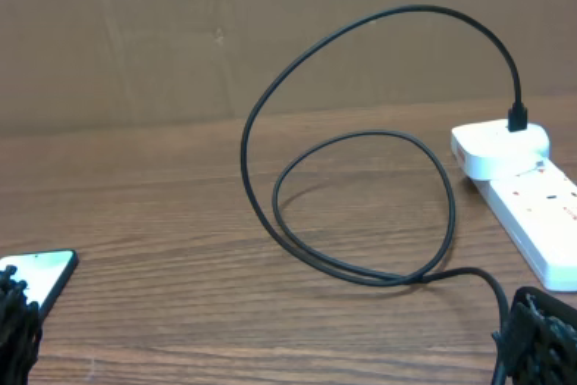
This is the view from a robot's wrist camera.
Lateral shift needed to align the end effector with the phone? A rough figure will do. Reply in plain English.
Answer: For the phone: 20cm to the left.
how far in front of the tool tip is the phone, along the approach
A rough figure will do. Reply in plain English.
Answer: Roughly 24cm ahead of the tips.
